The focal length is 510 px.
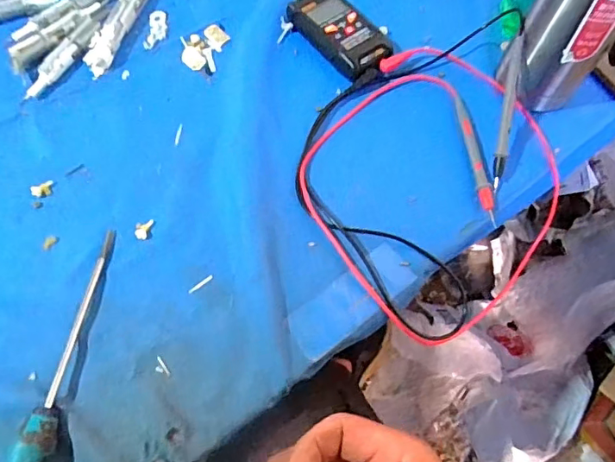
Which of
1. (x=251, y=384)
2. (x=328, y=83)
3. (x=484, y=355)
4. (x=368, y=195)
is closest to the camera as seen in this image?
(x=251, y=384)

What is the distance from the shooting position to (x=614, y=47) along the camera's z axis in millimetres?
448

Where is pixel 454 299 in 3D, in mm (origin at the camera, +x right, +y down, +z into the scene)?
(311, 144, 1079)

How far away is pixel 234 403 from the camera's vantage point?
0.386 metres

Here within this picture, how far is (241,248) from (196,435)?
14.9 cm

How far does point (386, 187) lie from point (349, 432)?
9.69 inches

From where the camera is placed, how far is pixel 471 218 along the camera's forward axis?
0.456 meters

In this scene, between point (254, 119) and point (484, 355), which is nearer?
point (254, 119)

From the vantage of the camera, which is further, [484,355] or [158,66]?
[484,355]

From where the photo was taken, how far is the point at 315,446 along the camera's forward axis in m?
0.279

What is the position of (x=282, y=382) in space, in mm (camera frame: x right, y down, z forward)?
(-19, 115, 391)

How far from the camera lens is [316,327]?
41.0cm

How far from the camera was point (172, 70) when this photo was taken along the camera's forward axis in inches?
20.13

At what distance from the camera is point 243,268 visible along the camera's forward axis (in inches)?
16.69

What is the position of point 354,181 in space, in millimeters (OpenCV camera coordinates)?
(44, -46, 474)

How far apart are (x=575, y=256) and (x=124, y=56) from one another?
0.822 m

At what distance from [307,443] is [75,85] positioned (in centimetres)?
40.5

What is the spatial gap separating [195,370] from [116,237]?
132 millimetres

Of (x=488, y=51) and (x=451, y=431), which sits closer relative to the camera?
(x=488, y=51)

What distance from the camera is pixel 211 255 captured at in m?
0.431

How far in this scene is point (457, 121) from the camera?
0.497 m

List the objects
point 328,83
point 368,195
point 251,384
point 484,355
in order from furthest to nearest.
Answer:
point 484,355 → point 328,83 → point 368,195 → point 251,384

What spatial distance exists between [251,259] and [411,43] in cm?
29.8
